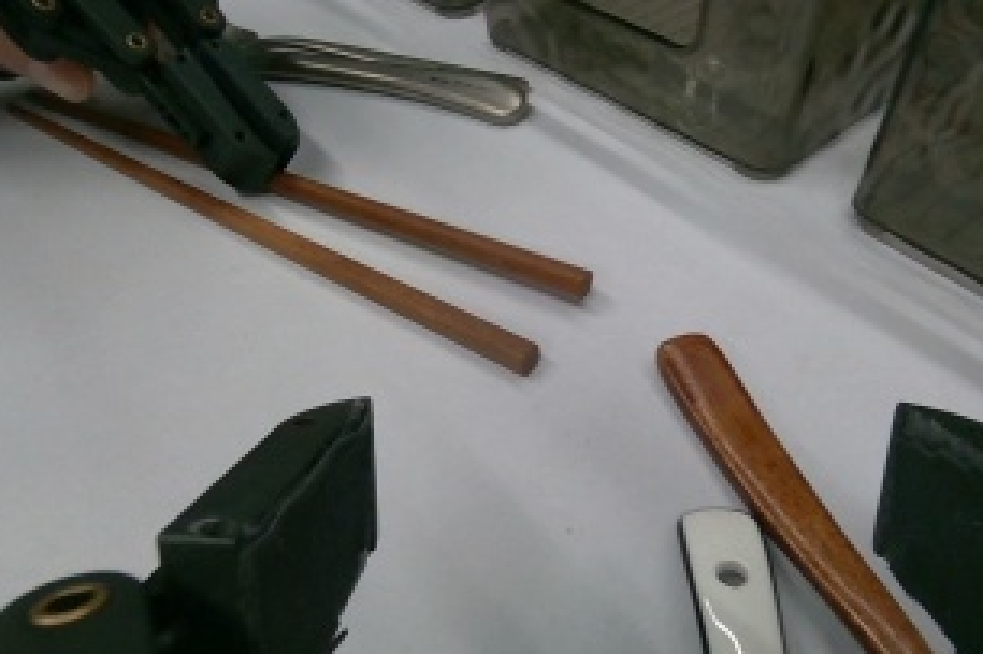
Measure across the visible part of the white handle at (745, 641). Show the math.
Actual size: about 1.3 cm
Edge pixels: (708, 647), (781, 636)
Size in pixels = sqrt((781 - 708)^2 + (647 - 636)^2) = 74 px
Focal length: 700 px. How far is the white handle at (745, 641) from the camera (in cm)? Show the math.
Distance from the camera = focal length * actual size / size in pixels = 700 * 1.3 / 74 = 12.3 cm
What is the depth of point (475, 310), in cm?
19.5
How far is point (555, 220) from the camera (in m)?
0.219
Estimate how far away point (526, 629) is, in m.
0.139
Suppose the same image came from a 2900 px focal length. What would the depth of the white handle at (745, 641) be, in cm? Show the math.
Distance from the camera = focal length * actual size / size in pixels = 2900 * 1.3 / 74 = 50.9 cm
